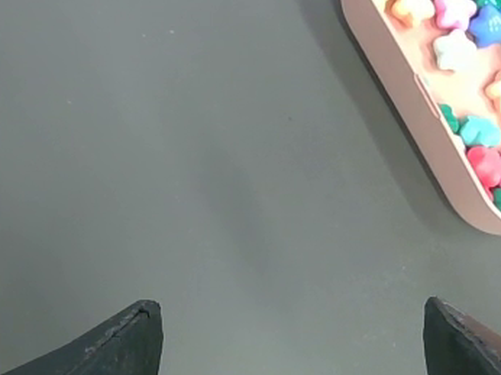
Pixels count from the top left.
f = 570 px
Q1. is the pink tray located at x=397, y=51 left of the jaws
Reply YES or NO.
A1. NO.

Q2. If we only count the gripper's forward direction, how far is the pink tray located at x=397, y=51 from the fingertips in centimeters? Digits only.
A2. 17.2

